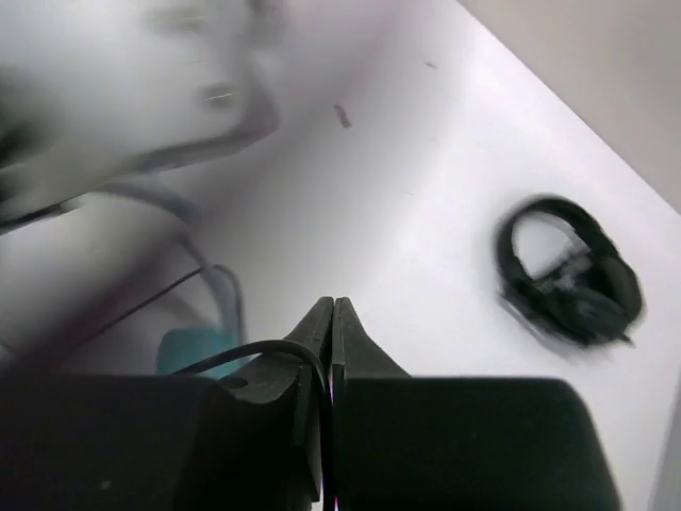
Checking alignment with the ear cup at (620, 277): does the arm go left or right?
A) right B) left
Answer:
A
